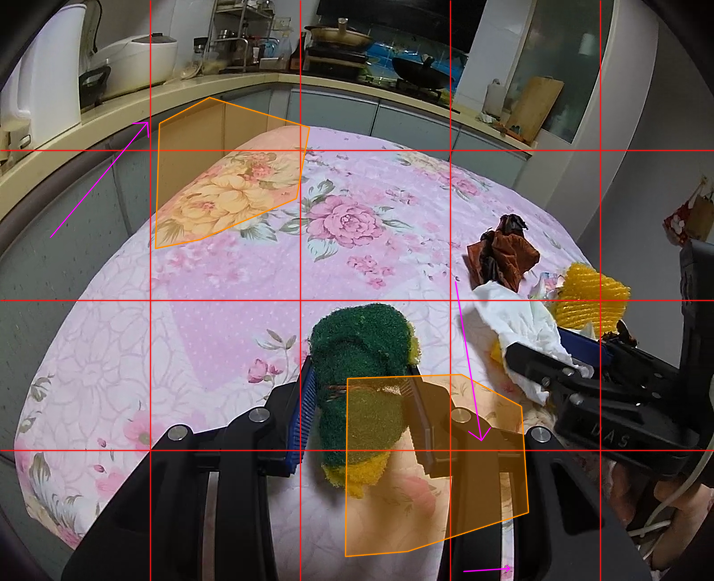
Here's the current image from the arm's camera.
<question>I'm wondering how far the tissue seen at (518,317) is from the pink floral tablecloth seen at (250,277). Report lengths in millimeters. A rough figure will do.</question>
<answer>~196 millimeters</answer>
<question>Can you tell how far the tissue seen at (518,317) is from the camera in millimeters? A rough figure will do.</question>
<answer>~177 millimeters</answer>
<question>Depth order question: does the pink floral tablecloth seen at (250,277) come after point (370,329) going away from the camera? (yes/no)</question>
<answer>yes</answer>
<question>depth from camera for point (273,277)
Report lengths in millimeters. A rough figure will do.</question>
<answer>~189 millimeters</answer>
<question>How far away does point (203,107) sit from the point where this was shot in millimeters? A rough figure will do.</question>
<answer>~448 millimeters</answer>
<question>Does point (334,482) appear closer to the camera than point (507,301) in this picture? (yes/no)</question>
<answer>yes</answer>
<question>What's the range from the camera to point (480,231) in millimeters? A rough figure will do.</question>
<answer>~317 millimeters</answer>
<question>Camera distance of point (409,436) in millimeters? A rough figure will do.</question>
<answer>~131 millimeters</answer>
